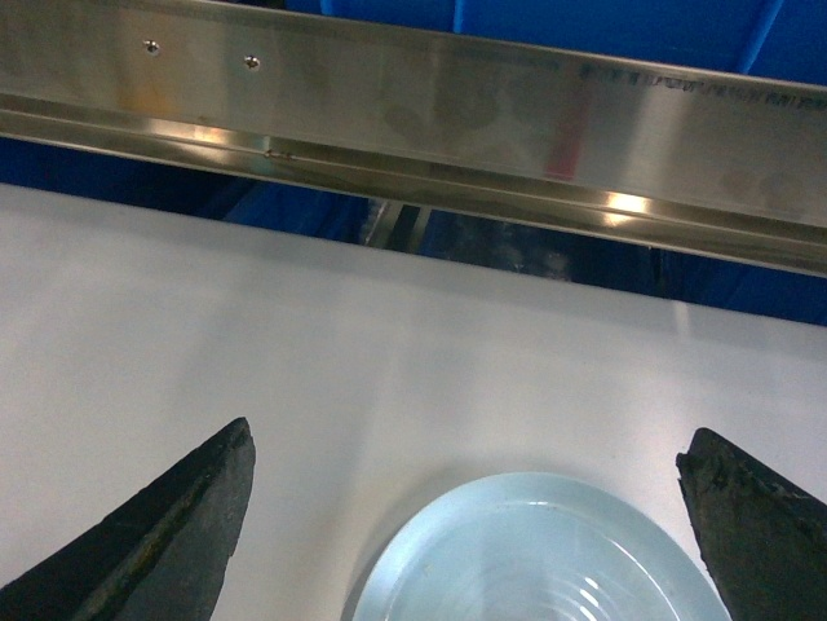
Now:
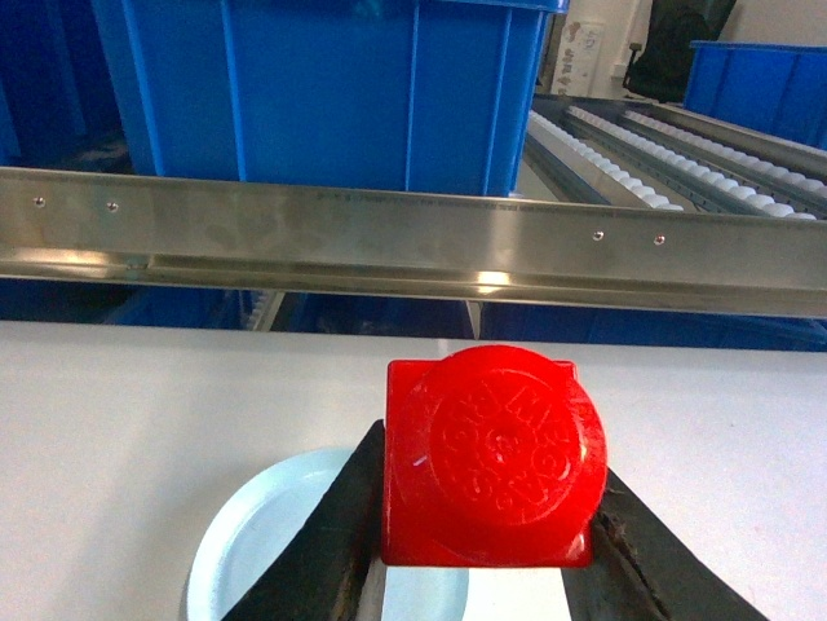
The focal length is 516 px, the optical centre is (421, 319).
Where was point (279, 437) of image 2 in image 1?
[454, 428]
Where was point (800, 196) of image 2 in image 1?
out of view
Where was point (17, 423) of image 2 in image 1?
[130, 350]
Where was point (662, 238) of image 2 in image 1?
out of view
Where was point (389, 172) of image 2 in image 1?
[721, 34]
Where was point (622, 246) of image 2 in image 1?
out of view
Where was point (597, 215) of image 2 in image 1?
out of view
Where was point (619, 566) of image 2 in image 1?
on the gripper
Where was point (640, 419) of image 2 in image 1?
out of view
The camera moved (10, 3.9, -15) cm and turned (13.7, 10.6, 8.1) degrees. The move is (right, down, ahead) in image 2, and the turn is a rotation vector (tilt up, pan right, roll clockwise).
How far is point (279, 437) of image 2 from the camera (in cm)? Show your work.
In image 1: (454, 428)
Lens distortion: small
Without the rotation = (454, 428) rotated by (-13.7, -10.6, -8.1) degrees = (383, 568)
Disparity in y = 568 − 437 = 131 px
Pixels from centre = 568 − 319 = 249 px
Depth = (focal length × move down − pixels from centre × move ahead) ÷ disparity = (516 × 3.9 − 249 × (-15)) ÷ 131 = (2012.4 − (-3735)) ÷ 131 = 5747.4 ÷ 131 = 43.9 cm
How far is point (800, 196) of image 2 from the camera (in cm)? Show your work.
In image 1: out of view, so can't triangulate
Depth ≈ 73.5 cm
